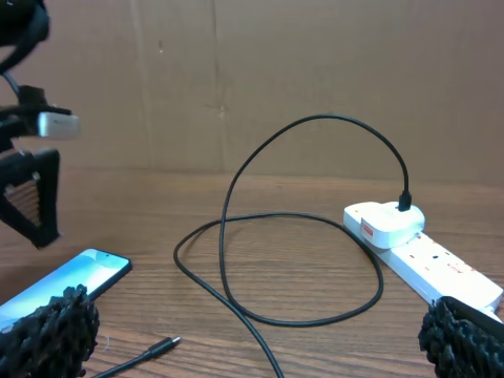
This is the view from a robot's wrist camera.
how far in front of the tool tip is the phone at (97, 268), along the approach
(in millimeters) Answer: 244 millimeters.
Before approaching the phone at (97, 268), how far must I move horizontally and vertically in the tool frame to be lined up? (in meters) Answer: Left by 0.198 meters, then down by 0.176 meters.
